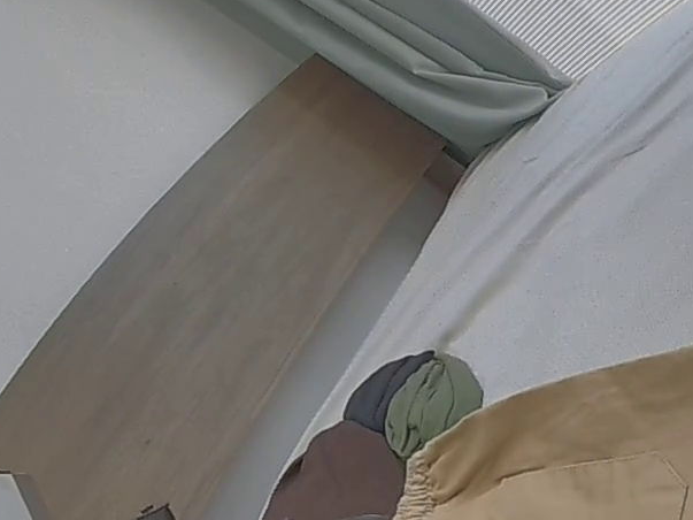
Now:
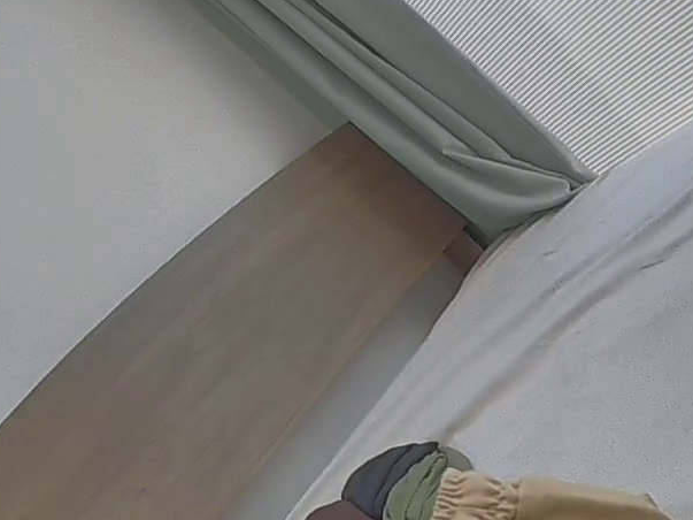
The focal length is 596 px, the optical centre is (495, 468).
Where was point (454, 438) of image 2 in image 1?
[450, 345]
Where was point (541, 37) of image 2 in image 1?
out of view
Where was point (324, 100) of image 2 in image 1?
[288, 35]
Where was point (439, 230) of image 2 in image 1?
[418, 153]
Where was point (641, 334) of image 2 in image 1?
[628, 216]
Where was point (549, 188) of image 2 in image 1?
[527, 97]
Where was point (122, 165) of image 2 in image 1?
[89, 124]
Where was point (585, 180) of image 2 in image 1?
[563, 86]
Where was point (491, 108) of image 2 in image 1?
[458, 22]
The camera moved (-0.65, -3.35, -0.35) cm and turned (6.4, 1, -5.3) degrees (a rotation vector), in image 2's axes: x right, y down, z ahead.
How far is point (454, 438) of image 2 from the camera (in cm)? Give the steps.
Match in image 1: (450, 345)
Lens distortion: small
Without the rotation = (450, 345) rotated by (-6.4, -1, 5.3) degrees = (449, 409)
Shift in y = 409 − 438 = -29 px
Pixels from centre = 409 − 468 = -59 px
Depth = (focal length × move down − pixels from centre × move ahead) / shift = (596 × (-3.35) − (-59) × (-0.35)) / (-29) = (-1996.6 − 20.65) / (-29) = -2017.25 / (-29) = 69.6 cm
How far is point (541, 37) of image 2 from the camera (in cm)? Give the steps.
Match in image 1: out of view, so can't triangulate
Depth ≈ 113.5 cm
